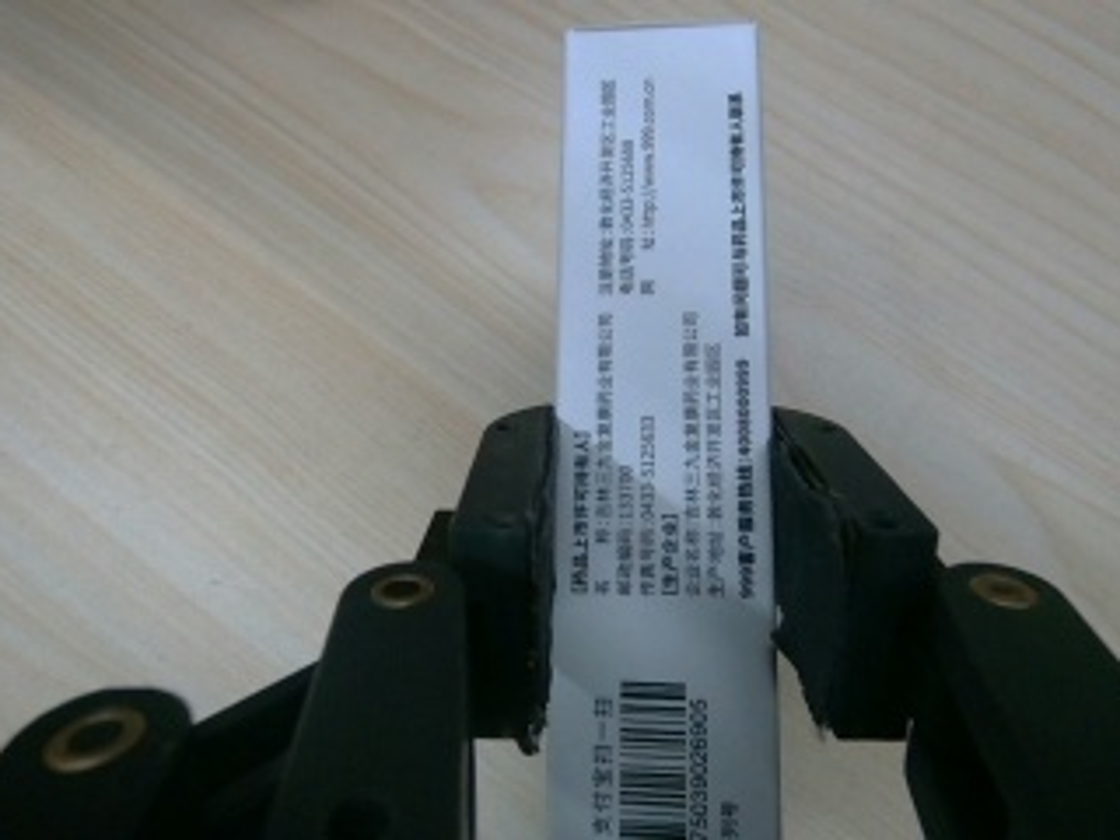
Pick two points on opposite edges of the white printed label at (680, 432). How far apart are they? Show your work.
Real size ≈ 2.3 cm
Opposite edges: (561, 432), (768, 432)
Size in pixels = 768 − 561 = 207 px
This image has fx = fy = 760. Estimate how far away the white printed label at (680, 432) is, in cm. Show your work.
Distance from the camera = focal length × real size ÷ size in pixels = 760 × 2.3 ÷ 207 = 8.4 cm
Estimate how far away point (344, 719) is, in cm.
5.4
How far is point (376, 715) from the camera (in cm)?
5.4
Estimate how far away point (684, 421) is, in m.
0.084
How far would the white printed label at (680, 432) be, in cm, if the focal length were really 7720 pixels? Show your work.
Distance from the camera = focal length × real size ÷ size in pixels = 7720 × 2.3 ÷ 207 = 85.8 cm
